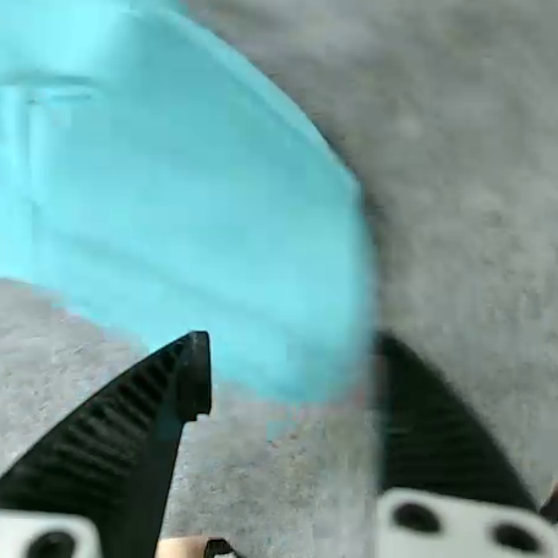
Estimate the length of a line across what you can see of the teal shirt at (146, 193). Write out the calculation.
True size ≈ 13.0 cm
Endpoints: (89, 318), (219, 38)
Apparent size = √((219 - 89)² + (318 - 38)²) = 309 px
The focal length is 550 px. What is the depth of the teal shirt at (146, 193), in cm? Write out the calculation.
Distance from the camera = focal length · true size / apparent size = 550 · 13.0 / 309 = 23.1 cm
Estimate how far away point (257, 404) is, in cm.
25.6
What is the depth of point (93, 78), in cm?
21.5
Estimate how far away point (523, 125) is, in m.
0.231
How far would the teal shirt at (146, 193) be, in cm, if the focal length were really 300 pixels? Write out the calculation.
Distance from the camera = focal length · true size / apparent size = 300 · 13.0 / 309 = 12.6 cm
